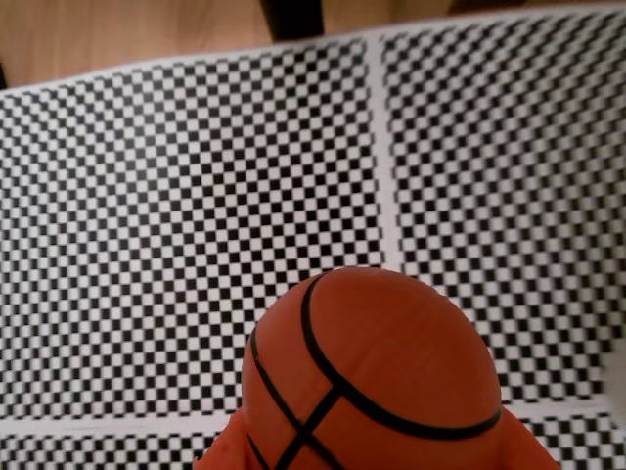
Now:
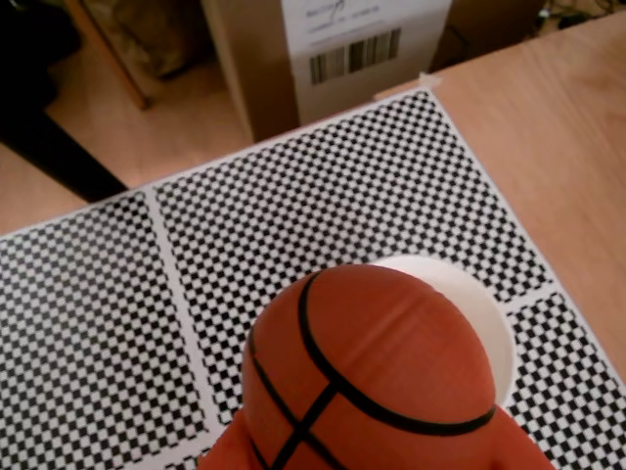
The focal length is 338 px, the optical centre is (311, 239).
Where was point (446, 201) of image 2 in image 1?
out of view
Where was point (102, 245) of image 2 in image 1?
[293, 110]
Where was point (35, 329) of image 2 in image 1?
[191, 205]
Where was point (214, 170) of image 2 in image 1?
[481, 32]
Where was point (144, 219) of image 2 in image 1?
[358, 86]
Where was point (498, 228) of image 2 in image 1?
out of view
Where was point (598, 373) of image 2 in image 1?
out of view
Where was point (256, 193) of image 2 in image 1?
[542, 87]
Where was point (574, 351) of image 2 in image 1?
out of view
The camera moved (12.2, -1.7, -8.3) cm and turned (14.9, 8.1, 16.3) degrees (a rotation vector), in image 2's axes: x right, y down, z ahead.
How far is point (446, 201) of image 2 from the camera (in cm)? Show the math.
In image 1: out of view, so can't triangulate
Depth ≈ 28.7 cm
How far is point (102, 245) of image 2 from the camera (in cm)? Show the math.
In image 1: (293, 110)
Lens distortion: small
Without the rotation = (293, 110) rotated by (-14.9, -8.1, -16.3) degrees = (225, 217)
Disparity in x = 225 - 102 = 123 px
Pixels from centre = 225 - 311 = -86 px
Depth = (focal length × move right - pixels from centre × move ahead) / disparity = (338 × 12.2 - (-86) × (-8.3)) / 123 = (4123.6 - 713.8) / 123 = 3409.8 / 123 = 27.7 cm
